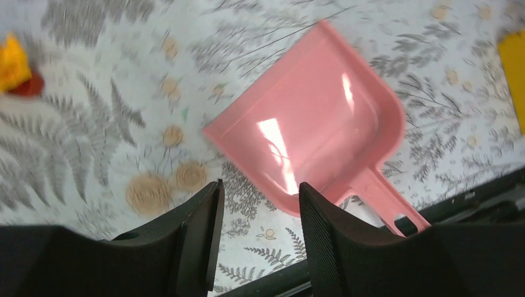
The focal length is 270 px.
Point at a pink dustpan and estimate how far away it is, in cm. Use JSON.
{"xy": [311, 129], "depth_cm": 24.7}
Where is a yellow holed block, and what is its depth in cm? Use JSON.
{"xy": [15, 70], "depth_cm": 19.9}
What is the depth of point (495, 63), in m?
0.259
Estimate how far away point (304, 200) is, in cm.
12.2
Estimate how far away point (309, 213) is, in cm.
10.9
